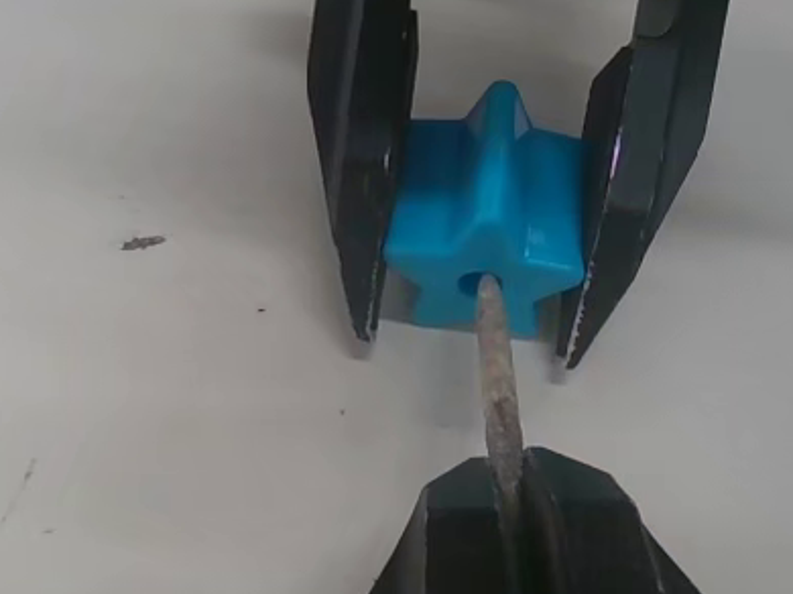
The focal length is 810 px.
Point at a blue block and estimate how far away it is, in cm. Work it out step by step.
Position in the image: (489, 200)
Opposite edges: (395, 208), (580, 208)
Apparent span = 580 - 395 = 185 px
Actual span: about 2.9 cm
Distance = focal length * actual span / apparent span = 810 * 2.9 / 185 = 12.7 cm
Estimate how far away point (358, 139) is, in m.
0.119
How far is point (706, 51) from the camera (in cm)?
11.7
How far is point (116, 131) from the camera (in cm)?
15.5
